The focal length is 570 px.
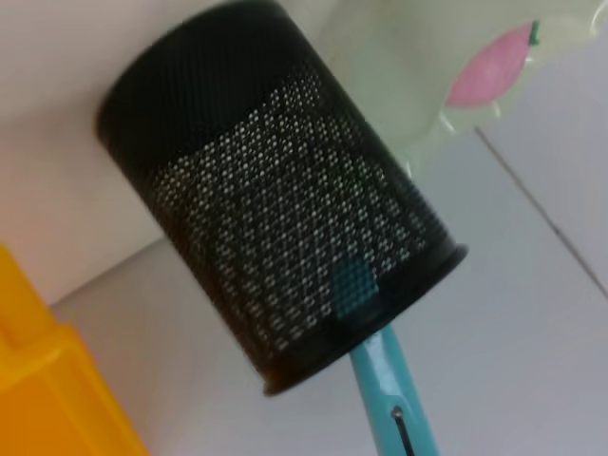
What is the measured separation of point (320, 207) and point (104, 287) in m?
0.238

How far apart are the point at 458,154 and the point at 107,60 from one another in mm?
322

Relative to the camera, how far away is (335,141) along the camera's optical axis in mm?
169

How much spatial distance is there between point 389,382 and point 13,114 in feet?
0.422

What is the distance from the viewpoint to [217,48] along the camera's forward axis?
0.167 metres

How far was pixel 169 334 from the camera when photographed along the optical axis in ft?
1.172

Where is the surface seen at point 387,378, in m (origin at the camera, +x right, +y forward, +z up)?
(0.023, 0.173, -0.045)

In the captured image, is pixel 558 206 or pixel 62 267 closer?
pixel 62 267

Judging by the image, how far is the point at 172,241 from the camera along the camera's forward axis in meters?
0.185

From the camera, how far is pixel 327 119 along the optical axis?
17.2 cm

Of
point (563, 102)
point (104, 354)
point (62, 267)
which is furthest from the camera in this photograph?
point (563, 102)

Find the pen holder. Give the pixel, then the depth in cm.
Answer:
(285, 229), 15.9 cm

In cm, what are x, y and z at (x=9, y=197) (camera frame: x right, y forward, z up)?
(-10.0, 19.3, 1.1)

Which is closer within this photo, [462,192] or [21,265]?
[21,265]

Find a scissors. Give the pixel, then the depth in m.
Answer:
(387, 379), 0.172 m

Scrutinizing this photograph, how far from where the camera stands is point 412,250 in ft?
0.533

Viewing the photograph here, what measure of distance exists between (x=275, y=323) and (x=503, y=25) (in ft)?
0.409

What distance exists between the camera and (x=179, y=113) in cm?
16.6

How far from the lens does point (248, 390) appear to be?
0.357 meters
